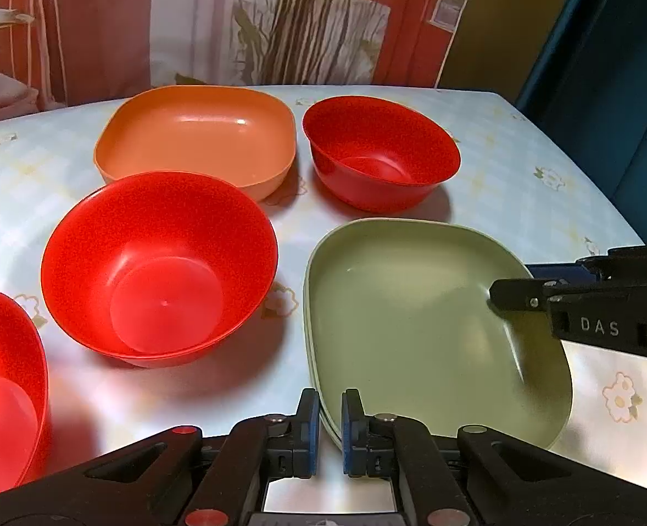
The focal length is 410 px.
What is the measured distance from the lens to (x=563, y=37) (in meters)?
0.569

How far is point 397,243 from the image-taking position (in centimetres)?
23.8

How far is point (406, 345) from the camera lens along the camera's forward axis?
211 millimetres

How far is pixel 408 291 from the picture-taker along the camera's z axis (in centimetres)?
23.2

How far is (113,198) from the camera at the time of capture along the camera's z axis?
0.696ft

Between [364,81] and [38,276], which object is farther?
[364,81]

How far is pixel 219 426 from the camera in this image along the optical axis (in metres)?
0.189

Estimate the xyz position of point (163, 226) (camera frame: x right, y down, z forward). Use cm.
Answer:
(-9.6, -2.3, 23.3)

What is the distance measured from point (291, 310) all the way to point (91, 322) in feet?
0.377

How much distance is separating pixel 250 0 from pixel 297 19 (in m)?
0.066

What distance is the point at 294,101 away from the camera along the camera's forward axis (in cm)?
41.6

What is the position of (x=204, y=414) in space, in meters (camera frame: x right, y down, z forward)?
(-0.060, 0.075, 0.190)

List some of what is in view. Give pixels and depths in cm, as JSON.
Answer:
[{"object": "orange plate", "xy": [195, 132], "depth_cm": 33.4}, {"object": "green plate", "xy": [422, 325], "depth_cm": 22.1}]

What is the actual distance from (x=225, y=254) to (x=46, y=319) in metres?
0.117

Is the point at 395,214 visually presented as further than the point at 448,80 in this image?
No

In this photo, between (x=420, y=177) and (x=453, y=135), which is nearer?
(x=420, y=177)

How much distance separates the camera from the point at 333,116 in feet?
1.057
